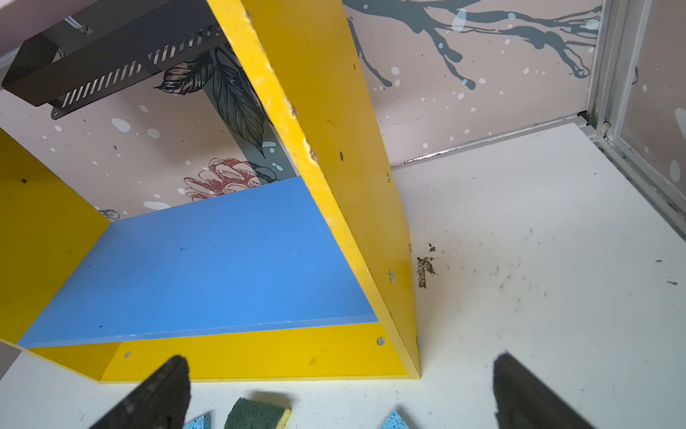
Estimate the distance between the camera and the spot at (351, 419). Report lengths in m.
0.349 metres
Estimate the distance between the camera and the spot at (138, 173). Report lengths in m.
0.682 metres
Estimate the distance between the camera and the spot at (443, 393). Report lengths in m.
0.334 metres
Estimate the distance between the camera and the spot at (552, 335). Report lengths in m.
0.332 metres
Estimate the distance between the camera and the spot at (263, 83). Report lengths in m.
0.124 metres
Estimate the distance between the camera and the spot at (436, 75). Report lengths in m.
0.515 metres
